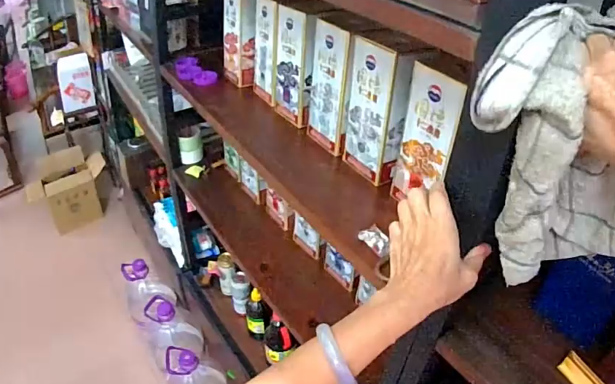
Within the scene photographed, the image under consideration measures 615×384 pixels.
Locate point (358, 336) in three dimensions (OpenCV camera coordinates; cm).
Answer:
(4.1, 11.9, 35.2)

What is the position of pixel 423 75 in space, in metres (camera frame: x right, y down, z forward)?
(0.155, -0.160, 0.584)

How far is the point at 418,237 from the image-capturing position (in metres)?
0.405

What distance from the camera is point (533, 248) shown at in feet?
1.051

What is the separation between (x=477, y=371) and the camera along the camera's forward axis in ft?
1.544

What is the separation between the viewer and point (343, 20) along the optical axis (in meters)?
0.664

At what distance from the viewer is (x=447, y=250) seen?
0.386m

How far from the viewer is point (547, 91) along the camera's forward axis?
239 mm

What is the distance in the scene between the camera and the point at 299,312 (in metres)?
0.958

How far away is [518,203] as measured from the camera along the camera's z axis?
0.297m

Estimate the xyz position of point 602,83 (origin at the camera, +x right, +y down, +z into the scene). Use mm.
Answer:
(175, -68, 222)

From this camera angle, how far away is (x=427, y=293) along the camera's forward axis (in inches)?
14.72
